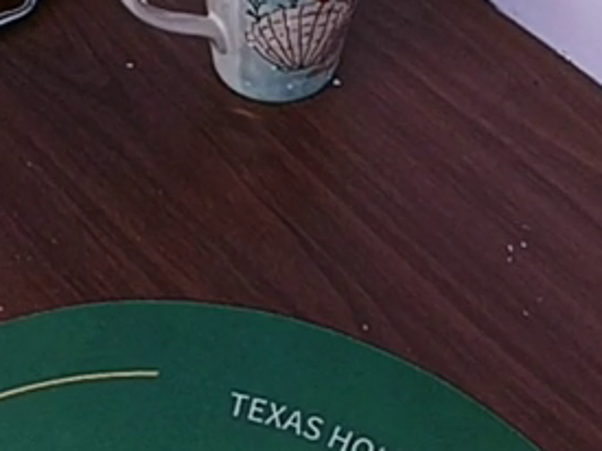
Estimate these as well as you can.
the spot at <528, 397> z-depth (centimeters):
34.0
deeper of the spot at <401, 64> and the spot at <316, 344>:
spot at <401, 64>
the spot at <476, 211> depth (centimeters):
39.3
the spot at <360, 174> depth (centimeters):
39.9
the spot at <106, 86> camera distance (centimeters):
42.0
viewer distance to the spot at <353, 412> (centimeters):
33.0
